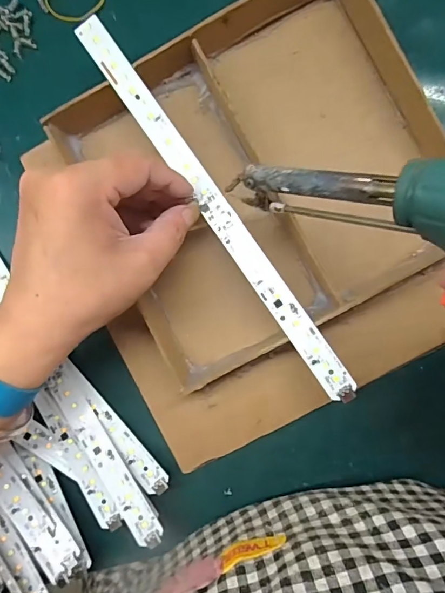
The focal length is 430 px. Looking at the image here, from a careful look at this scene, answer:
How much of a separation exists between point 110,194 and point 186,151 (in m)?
0.082

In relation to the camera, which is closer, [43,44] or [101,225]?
[101,225]

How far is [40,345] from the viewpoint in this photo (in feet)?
0.700

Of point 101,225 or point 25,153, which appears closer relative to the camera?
point 101,225

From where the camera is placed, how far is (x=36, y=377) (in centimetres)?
21.9

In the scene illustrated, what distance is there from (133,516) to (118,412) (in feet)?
0.219

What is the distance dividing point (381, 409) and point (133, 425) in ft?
0.564

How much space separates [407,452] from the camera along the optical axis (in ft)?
0.956

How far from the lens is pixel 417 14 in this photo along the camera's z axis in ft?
0.966

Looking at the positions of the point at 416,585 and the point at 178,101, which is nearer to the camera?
the point at 416,585

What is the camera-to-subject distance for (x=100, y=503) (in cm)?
28.9

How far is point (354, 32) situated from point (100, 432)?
1.070 ft

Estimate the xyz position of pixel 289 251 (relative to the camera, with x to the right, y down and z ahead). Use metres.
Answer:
(0.046, -0.031, 0.295)

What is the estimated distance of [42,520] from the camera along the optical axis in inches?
10.77

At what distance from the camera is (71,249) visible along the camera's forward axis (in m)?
0.206

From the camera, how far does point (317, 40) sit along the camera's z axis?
300 mm

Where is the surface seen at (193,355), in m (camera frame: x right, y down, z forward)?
(-0.020, 0.041, 0.301)

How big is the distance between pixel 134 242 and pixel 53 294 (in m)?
0.048

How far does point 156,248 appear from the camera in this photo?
23.1 cm

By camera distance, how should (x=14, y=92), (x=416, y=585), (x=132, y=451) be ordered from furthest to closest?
(x=14, y=92), (x=132, y=451), (x=416, y=585)

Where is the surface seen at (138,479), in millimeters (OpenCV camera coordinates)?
(-56, 123, 288)

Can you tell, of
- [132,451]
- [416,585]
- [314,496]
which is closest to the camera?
[416,585]

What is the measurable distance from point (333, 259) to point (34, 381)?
197 mm
